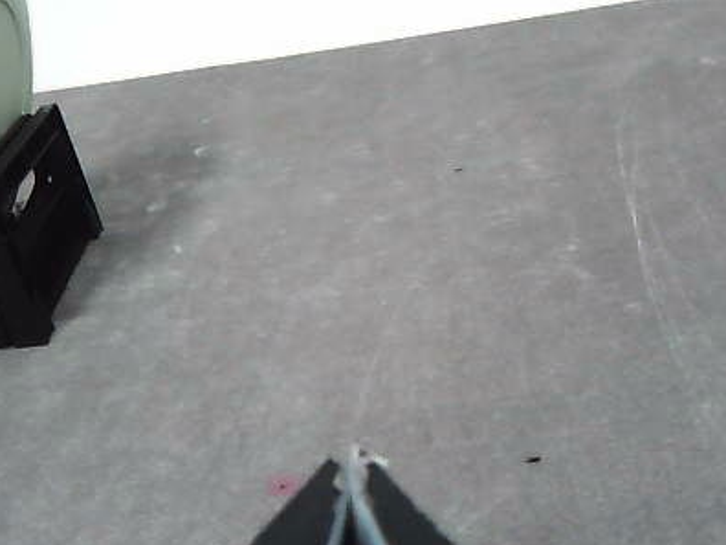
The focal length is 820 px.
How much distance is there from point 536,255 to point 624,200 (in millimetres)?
68

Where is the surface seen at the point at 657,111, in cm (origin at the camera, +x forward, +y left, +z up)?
(51.6, -18.0, 9.9)

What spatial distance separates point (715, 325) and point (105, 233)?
331 mm

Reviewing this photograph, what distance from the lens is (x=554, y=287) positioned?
0.37m

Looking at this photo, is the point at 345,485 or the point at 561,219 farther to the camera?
the point at 561,219

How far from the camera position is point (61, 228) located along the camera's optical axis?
442mm

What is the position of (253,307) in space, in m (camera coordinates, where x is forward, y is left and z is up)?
(0.394, 0.052, -0.017)

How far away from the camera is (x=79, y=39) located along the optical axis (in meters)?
0.72

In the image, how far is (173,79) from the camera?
71.6cm

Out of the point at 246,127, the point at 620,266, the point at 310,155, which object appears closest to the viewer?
the point at 620,266

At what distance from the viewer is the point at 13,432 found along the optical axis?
1.107 feet

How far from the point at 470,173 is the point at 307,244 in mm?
111

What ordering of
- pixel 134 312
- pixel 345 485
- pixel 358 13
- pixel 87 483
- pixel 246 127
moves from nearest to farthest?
pixel 345 485, pixel 87 483, pixel 134 312, pixel 246 127, pixel 358 13

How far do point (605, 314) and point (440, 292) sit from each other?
0.245 feet

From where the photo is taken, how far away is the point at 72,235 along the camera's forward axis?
457 millimetres

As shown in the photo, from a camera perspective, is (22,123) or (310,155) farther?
(310,155)

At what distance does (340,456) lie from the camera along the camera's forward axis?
299 mm

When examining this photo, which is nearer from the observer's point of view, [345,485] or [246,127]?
[345,485]

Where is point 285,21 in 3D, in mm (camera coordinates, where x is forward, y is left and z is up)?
(721, 67, 215)

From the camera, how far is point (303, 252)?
433mm

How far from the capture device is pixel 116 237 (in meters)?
0.48

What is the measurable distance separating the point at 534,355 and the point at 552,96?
0.28 m
